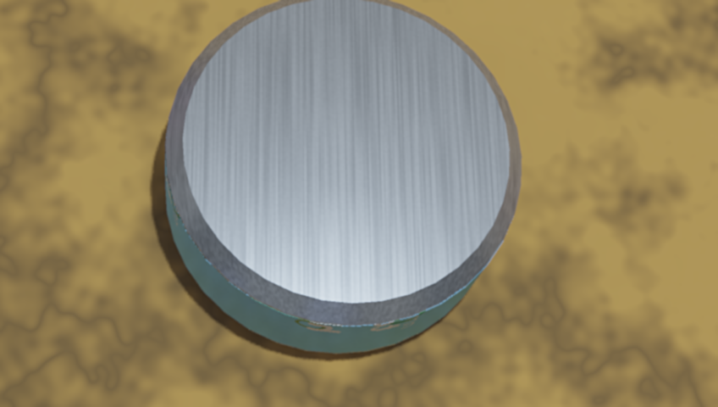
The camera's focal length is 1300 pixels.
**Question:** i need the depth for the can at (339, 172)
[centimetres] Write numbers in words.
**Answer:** thirty centimetres

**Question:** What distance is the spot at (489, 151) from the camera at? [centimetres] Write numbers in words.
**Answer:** thirty-one centimetres

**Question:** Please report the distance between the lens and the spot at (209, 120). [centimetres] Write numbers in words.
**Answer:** thirty centimetres

